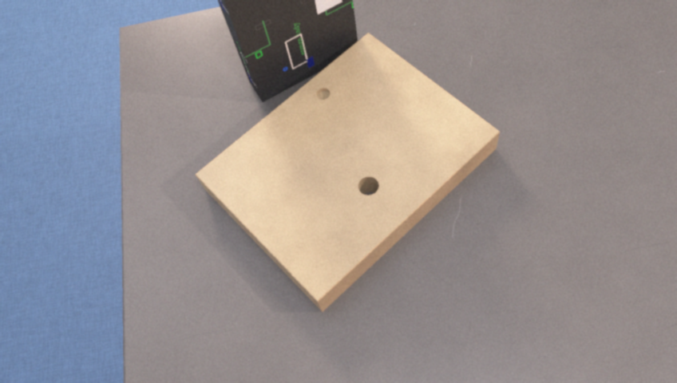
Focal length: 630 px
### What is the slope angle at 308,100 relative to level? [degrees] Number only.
0

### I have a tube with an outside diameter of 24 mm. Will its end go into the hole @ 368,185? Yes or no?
no

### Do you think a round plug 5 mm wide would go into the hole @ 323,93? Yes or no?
yes

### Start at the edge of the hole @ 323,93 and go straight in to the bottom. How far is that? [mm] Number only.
4

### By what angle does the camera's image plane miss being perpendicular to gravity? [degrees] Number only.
27

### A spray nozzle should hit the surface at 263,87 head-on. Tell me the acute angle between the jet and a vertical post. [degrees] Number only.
90

